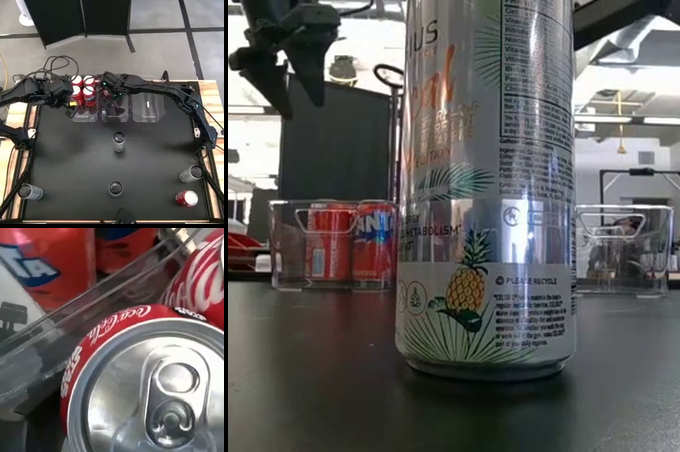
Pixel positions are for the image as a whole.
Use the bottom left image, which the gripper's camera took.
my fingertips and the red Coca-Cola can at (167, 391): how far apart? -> 0.047 m, roughly.
